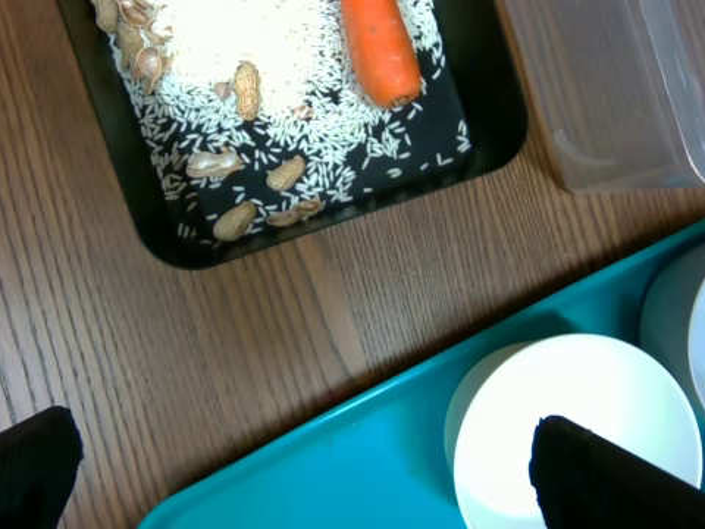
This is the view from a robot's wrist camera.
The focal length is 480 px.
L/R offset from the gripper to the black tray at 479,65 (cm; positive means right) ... +9
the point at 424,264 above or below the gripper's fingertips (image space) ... above
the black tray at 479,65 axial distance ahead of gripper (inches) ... 7
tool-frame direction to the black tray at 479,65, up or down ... up
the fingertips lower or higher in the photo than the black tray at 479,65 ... lower
